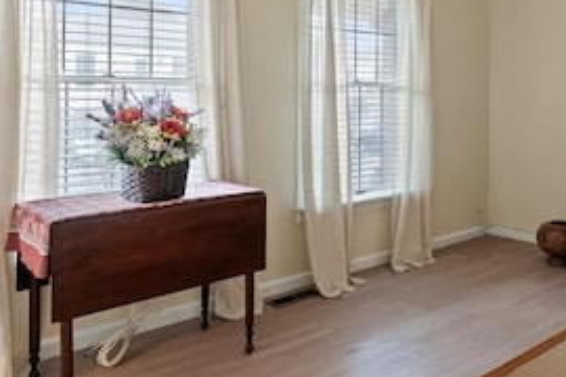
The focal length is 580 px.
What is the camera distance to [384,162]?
162 inches

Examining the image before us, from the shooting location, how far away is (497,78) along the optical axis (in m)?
4.63

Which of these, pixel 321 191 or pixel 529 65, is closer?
pixel 321 191

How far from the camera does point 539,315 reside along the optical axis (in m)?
3.15

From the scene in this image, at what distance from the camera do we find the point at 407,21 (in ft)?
13.1

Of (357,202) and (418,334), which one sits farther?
(357,202)

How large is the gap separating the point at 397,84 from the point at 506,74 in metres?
1.19

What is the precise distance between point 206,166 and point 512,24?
9.43ft

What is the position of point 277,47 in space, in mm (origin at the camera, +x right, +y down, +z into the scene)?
(-18, -862, 3430)

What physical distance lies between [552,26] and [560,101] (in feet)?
1.97

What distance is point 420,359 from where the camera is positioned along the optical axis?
2.77 meters

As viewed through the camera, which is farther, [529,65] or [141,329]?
[529,65]

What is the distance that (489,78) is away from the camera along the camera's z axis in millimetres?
4689

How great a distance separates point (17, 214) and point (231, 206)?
34.6 inches

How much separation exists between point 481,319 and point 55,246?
214cm

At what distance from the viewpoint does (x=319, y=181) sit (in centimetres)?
368

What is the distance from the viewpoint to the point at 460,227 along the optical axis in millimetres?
4683

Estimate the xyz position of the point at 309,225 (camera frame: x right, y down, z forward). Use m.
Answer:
(0.18, 0.21, 3.62)

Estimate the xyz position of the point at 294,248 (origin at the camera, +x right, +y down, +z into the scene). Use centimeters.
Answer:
(10, 35, 372)

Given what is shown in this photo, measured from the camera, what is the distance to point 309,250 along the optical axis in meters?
3.68

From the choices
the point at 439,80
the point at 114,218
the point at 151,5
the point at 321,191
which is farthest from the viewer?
the point at 439,80

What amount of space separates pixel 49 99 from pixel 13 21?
36cm

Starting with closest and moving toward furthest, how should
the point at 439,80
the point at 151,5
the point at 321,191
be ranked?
the point at 151,5 < the point at 321,191 < the point at 439,80
